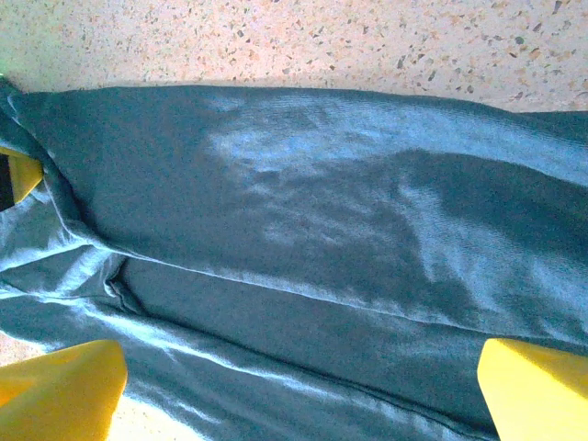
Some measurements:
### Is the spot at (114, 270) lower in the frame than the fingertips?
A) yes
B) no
B

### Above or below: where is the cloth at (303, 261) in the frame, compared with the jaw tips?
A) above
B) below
A

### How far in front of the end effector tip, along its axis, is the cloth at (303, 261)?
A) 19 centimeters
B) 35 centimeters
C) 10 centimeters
C

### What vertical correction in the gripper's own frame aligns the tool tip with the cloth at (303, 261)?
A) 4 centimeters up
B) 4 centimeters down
B

